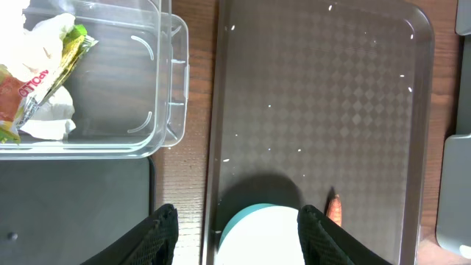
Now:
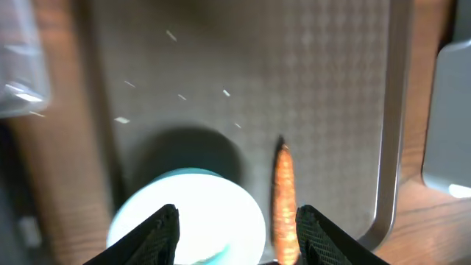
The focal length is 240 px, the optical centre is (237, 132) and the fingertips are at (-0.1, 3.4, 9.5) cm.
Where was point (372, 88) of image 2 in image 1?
[399, 159]
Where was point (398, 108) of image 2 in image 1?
[418, 177]
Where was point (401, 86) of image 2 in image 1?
[421, 160]
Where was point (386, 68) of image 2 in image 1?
[409, 145]
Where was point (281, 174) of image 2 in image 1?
[333, 217]
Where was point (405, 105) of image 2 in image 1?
[423, 175]
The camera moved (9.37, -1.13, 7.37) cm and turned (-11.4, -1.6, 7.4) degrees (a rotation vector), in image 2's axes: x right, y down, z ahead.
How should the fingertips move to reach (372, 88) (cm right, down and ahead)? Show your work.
Match in image 1: (399, 159)
Lens distortion: small
With the camera's turn undone = (399, 159) rotated by (11.4, 1.6, -7.4) degrees = (409, 89)
Shift in x = 409 - 372 = 37 px
Pixels from centre = 409 - 237 = 172 px
Depth = (focal length · move right - pixels from centre · move ahead) / shift = (240 · 9.37 - 172 · 7.37) / 37 = (2248.8 - 1267.64) / 37 = 981.16 / 37 = 26.5 cm
Right of the camera = (x - centre x) · depth / focal length = (372 - 237) · 26.5 / 240 = 14.9 cm
Down from the camera = (y - centre y) · depth / focal length = (88 - 132) · 26.5 / 240 = -4.9 cm
Offset = (right, down, depth) - fingertips = (14.9, -4.9, 26.5) - (-0.1, 3.4, 9.5) = (15.0, -8.3, 17.0) cm
Between the fingers? no
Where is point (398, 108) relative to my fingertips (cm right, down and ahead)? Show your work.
Match in image 1: (418, 177)
Lens distortion: small
With the camera's turn undone = (418, 177) rotated by (11.4, 1.6, -7.4) degrees = (429, 105)
Shift in x = 429 - 398 = 31 px
Pixels from centre = 429 - 237 = 192 px
Depth = (focal length · move right - pixels from centre · move ahead) / shift = (240 · 9.37 - 192 · 7.37) / 31 = (2248.8 - 1415.04) / 31 = 833.76 / 31 = 26.9 cm
Right of the camera ≈ 18.3 cm
Down from the camera ≈ -2.7 cm
Offset = (right, down, depth) - fingertips = (18.3, -2.7, 26.9) - (-0.1, 3.4, 9.5) = (18.4, -6.1, 17.4) cm
Between the fingers? no
